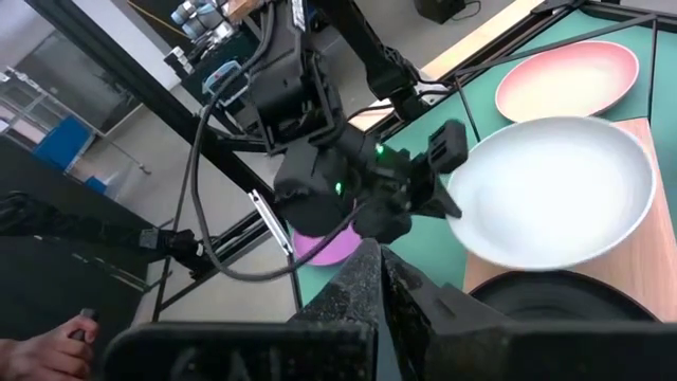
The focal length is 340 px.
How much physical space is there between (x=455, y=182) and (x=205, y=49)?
2442 millimetres

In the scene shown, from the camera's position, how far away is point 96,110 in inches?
156.30

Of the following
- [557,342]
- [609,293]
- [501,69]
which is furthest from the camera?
[501,69]

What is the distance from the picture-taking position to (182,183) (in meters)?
3.479

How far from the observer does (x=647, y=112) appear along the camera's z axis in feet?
1.514

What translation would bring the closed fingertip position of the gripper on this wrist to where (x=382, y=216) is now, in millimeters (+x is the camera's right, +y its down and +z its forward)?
(31, 4, 224)

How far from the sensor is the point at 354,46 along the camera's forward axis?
57.5 centimetres

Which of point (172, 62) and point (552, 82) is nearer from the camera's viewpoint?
point (552, 82)

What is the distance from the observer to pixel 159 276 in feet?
8.837

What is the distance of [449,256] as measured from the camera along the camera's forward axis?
0.492m

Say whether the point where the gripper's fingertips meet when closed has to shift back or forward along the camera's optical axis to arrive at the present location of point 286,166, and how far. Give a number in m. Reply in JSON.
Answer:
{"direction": "forward", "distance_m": 0.193}

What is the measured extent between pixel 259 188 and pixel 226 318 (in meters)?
1.496

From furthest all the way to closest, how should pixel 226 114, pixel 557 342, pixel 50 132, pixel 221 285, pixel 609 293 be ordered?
1. pixel 50 132
2. pixel 226 114
3. pixel 221 285
4. pixel 609 293
5. pixel 557 342

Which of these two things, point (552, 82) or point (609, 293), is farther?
point (552, 82)

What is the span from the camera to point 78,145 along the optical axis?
3.605m

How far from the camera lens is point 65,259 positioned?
2.275 metres

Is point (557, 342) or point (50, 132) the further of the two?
point (50, 132)

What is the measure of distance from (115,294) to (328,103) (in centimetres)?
278.1

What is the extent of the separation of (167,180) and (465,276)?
12.914ft

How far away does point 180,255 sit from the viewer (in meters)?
0.752

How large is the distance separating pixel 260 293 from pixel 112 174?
3.442 metres

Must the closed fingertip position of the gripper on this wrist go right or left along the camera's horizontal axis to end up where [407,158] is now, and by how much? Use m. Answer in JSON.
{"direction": "right", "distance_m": 0.067}

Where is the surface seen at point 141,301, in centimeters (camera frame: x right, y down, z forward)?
(-151.8, 82.7, 259.3)

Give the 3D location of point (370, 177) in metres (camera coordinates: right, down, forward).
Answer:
(0.032, -0.016, 0.355)

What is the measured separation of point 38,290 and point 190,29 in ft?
6.211

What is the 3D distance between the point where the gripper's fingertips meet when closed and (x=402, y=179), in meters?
0.259

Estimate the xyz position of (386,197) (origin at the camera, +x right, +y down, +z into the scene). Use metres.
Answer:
(0.045, 0.004, 0.333)
